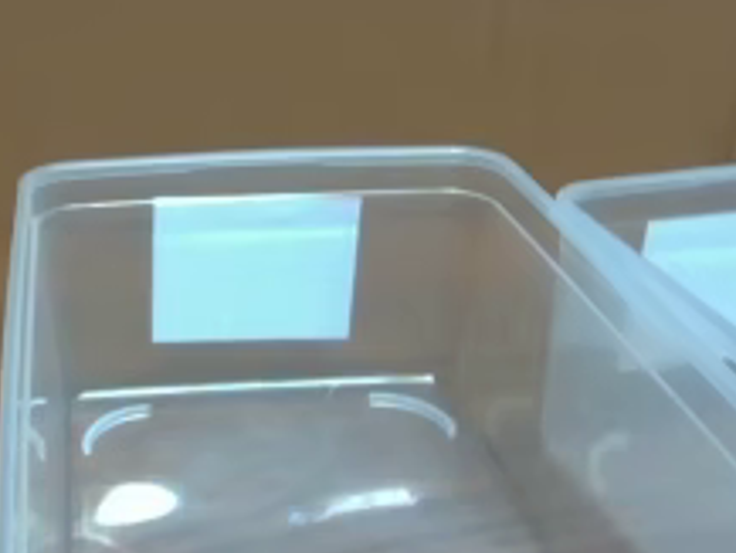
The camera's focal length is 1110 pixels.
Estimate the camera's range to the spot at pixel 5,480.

Its depth is about 23.1 centimeters.

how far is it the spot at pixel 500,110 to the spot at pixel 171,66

Straight line: 18.3 centimeters.

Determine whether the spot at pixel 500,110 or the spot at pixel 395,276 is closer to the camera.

The closer one is the spot at pixel 395,276.

